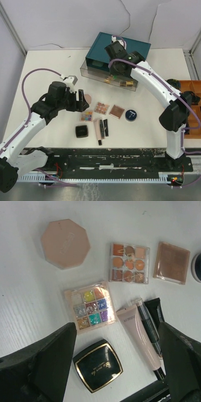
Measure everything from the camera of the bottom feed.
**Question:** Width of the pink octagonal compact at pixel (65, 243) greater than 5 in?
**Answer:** no

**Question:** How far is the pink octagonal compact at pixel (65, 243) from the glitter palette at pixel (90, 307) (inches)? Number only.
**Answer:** 4.0

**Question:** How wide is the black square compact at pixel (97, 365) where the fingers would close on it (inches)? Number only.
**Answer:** 2.6

